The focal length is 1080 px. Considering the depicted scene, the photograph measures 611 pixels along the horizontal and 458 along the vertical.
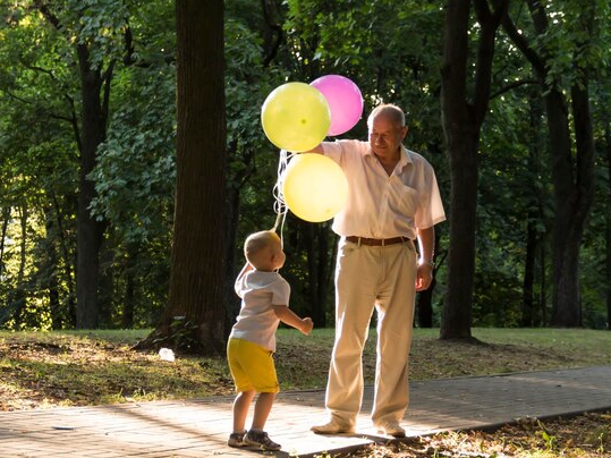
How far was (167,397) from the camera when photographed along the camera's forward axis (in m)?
9.75

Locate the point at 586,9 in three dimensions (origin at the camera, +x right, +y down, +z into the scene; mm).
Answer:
(4711, -3676, 18024)

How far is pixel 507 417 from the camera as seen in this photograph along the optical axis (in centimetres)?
900

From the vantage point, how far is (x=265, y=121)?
7251mm

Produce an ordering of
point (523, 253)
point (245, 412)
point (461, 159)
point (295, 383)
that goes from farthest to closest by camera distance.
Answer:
point (523, 253) > point (461, 159) > point (295, 383) > point (245, 412)

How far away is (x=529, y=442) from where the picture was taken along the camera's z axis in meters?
7.95

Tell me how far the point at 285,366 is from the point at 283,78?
11625mm

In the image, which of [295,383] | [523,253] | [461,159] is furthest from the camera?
[523,253]

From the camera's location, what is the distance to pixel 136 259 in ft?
115

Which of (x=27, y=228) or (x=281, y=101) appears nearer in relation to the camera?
(x=281, y=101)

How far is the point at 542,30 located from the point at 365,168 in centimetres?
1967

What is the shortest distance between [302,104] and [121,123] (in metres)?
17.7

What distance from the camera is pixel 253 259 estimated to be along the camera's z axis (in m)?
6.78

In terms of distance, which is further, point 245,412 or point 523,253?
point 523,253

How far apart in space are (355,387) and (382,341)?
0.37 metres

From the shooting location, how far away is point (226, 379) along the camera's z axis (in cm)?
1116

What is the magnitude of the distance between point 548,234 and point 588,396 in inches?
992

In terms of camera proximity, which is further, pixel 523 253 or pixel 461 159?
pixel 523 253

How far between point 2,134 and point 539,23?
50.4ft

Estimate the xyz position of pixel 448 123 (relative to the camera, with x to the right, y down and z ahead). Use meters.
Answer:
(2.51, -1.86, 18.86)

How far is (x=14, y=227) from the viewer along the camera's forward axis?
161 feet

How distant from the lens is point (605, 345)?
20.9 m

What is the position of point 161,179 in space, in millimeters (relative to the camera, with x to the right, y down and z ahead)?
(-2938, -1006, 21938)
